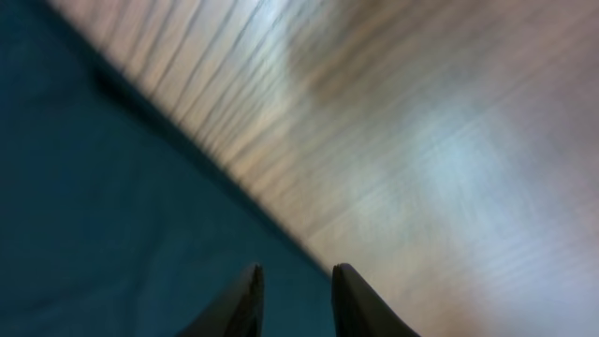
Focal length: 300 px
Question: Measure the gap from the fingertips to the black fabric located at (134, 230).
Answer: 170 mm.

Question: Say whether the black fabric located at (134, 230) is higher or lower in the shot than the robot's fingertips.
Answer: Higher.

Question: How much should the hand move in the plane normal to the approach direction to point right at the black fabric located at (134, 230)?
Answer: Left by 118 mm / down by 61 mm.

